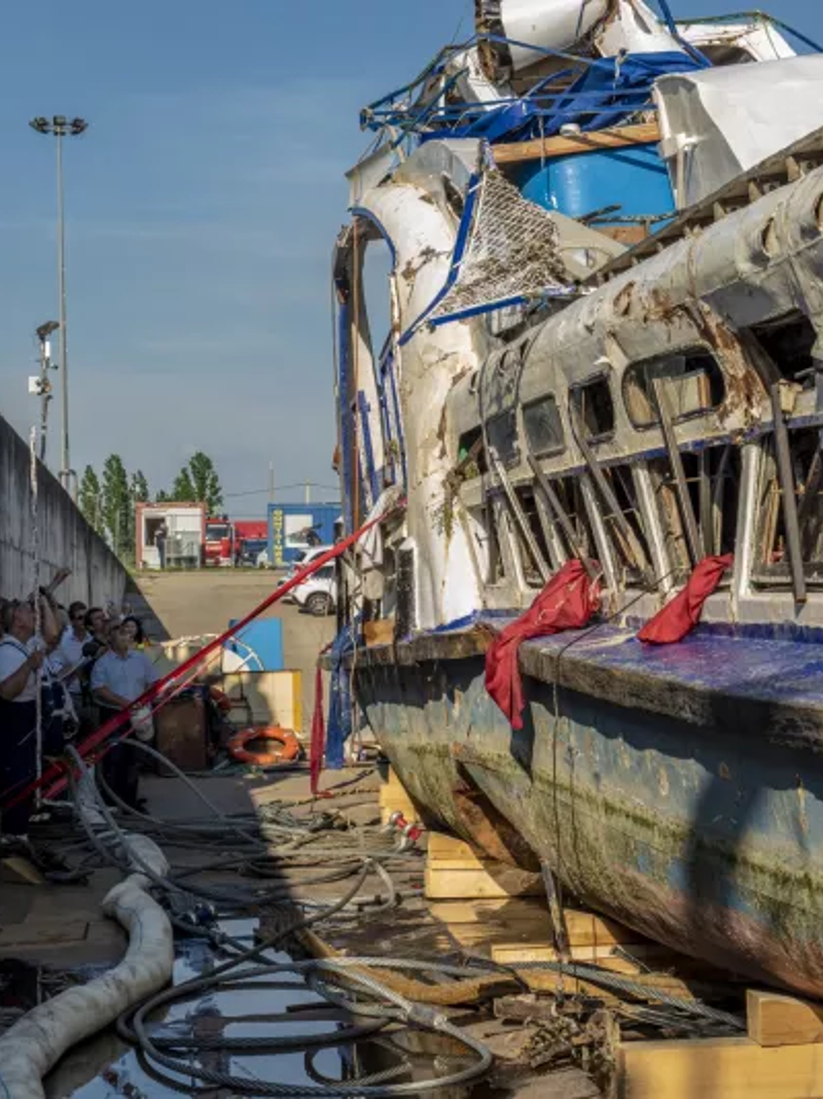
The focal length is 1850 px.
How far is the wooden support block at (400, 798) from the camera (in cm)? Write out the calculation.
Edge pixels: (389, 771), (417, 823)
Real size ≈ 41.4 cm
Size in pixels = sqrt((417 - 389)^2 + (823 - 771)^2) = 59 px
Depth = focal length * real size / size in pixels = 1850 * 41.4 / 59 = 1298.1 cm
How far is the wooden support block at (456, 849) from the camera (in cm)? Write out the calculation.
Edge pixels: (425, 855), (482, 860)
Real size ≈ 31.0 cm
Size in pixels = sqrt((482 - 425)^2 + (860 - 855)^2) = 57 px
Depth = focal length * real size / size in pixels = 1850 * 31.0 / 57 = 1006.1 cm
